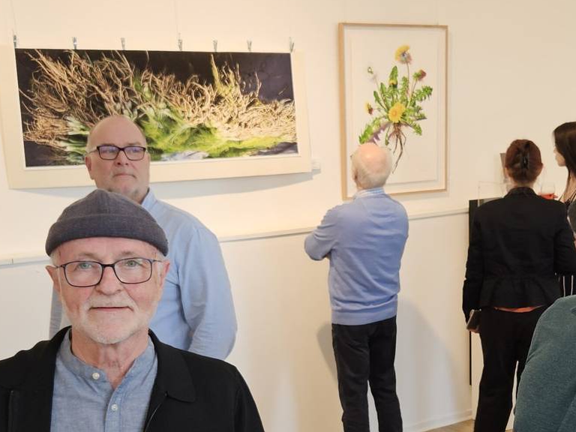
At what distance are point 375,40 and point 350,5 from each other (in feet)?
0.76

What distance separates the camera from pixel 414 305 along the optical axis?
5119 mm

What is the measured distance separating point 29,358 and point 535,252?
297 centimetres

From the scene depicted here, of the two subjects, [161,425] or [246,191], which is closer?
[161,425]

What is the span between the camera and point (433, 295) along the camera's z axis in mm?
5172

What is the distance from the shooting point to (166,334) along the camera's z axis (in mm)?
3096

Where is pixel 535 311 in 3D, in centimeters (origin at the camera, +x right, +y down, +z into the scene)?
(123, 47, 406)

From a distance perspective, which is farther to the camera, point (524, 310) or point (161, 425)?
point (524, 310)

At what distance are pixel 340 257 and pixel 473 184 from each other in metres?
1.46

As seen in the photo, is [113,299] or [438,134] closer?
[113,299]

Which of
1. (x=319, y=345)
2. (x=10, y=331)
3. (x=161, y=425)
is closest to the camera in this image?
(x=161, y=425)

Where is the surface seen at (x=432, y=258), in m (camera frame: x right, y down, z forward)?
(0.90, 0.27, 5.16)

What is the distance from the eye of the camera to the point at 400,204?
4566 millimetres

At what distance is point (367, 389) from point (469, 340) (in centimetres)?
108

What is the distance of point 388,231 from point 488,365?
2.88 feet

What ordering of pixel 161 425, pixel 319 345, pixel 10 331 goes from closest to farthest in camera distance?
pixel 161 425 < pixel 10 331 < pixel 319 345

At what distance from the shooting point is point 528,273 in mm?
4077

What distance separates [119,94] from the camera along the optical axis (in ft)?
14.1

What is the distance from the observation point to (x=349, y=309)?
4346 millimetres

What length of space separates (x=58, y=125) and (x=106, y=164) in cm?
115

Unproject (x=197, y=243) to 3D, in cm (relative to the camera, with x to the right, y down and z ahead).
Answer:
(-32, 11, 314)

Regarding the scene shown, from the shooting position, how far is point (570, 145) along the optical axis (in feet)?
12.3

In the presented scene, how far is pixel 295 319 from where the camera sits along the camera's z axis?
4.72 metres
